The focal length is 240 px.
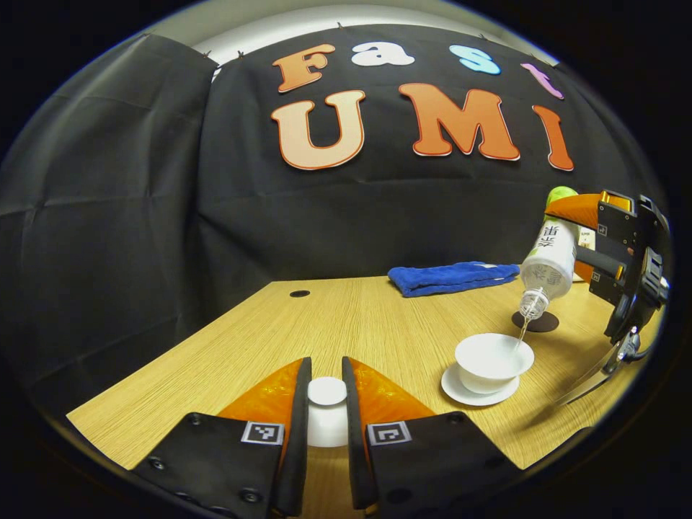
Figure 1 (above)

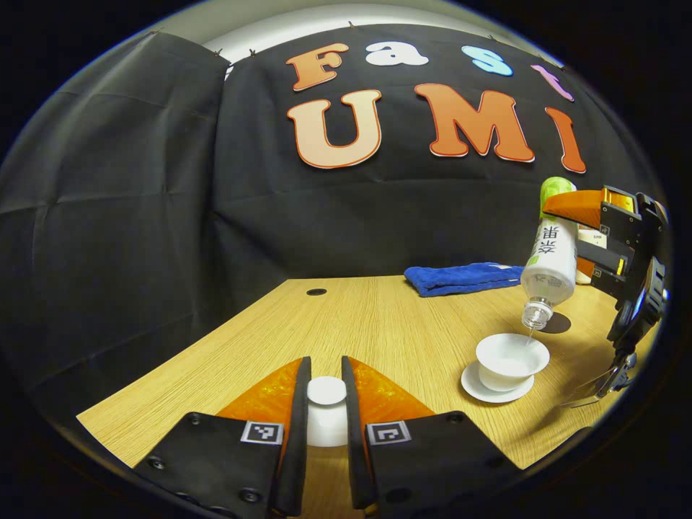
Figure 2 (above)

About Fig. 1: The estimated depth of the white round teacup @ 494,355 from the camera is 8 inches.
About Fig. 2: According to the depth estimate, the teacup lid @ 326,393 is 4 inches from the camera.
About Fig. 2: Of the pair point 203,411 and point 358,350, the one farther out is point 358,350.
